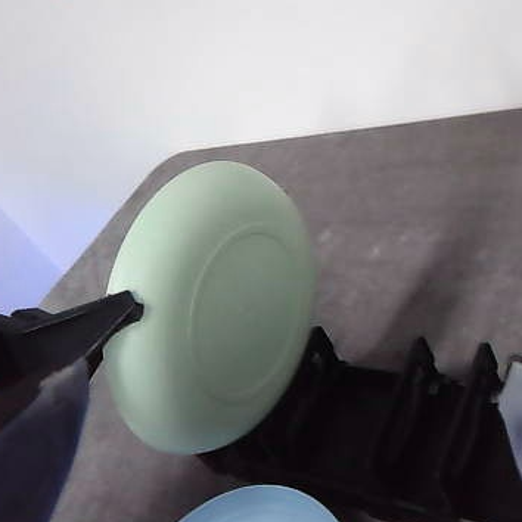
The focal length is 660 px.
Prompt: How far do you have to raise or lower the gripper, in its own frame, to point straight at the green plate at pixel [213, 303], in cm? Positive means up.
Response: -11.5

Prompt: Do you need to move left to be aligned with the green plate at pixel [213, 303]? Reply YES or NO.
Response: YES

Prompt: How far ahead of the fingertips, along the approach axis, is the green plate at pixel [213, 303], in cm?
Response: 26.2

